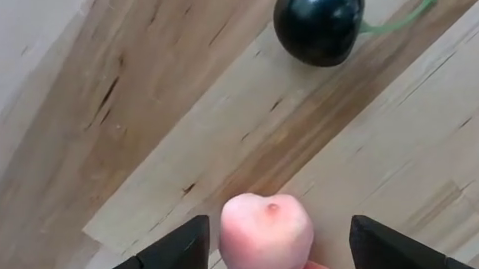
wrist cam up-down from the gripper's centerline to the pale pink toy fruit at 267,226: Up by 0.5 centimeters
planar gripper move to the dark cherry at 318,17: Right by 0.6 centimeters, up by 6.6 centimeters
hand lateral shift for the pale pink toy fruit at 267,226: Left by 0.7 centimeters
